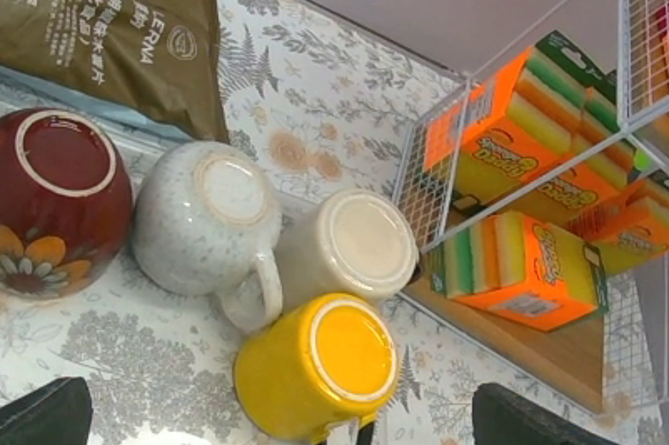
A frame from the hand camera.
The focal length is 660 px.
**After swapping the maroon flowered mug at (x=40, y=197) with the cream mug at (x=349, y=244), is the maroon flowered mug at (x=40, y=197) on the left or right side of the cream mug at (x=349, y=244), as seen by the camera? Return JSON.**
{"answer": "right"}

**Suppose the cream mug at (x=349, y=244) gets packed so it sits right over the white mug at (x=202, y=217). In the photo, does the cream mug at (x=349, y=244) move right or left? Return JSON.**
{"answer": "left"}

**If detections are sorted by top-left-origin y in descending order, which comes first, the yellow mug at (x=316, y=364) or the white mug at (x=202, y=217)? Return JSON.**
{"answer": "the yellow mug"}

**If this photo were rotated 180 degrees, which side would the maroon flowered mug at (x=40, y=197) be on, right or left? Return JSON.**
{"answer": "right"}

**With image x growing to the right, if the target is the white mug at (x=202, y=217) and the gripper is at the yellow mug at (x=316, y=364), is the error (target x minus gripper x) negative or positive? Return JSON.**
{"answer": "negative"}

